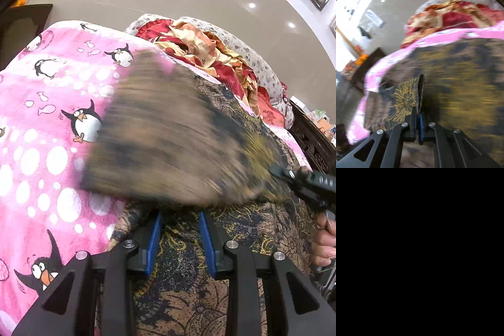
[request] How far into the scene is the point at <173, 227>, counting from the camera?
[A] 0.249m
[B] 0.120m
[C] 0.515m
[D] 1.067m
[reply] [B] 0.120m
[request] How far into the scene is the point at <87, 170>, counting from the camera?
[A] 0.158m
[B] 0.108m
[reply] [B] 0.108m
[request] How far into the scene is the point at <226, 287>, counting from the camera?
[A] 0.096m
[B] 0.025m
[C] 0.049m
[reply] [A] 0.096m
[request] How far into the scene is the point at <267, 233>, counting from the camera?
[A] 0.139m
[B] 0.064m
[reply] [A] 0.139m
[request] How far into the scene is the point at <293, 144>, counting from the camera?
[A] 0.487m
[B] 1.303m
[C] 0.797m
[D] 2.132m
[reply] [A] 0.487m
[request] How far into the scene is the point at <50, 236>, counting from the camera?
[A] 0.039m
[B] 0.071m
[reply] [B] 0.071m
